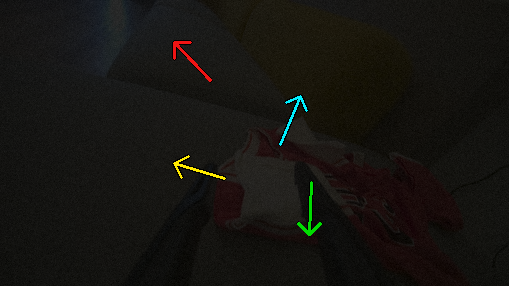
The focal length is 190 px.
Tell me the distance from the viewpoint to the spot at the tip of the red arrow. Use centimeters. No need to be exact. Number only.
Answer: 62
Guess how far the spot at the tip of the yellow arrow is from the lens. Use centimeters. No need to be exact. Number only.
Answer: 22
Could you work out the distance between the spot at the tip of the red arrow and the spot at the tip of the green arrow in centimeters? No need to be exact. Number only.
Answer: 69
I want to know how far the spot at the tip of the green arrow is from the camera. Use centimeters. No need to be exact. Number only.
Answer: 20
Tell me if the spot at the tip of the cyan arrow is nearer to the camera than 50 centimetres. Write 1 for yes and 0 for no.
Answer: 0
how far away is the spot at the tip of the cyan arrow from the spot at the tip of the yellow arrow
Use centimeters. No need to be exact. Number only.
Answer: 62
